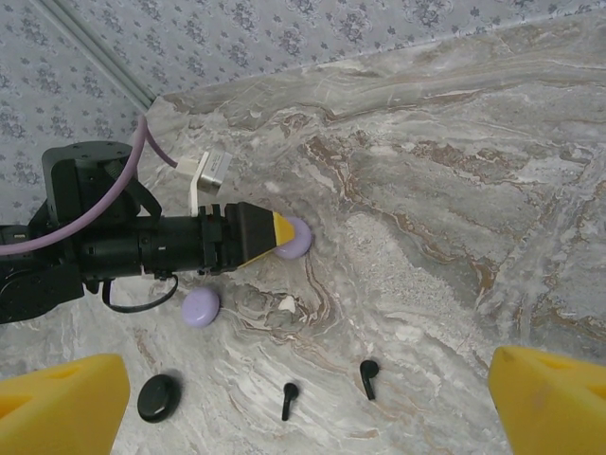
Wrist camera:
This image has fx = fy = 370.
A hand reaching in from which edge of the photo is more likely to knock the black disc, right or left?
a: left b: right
a
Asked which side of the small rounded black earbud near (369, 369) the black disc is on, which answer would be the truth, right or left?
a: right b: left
b
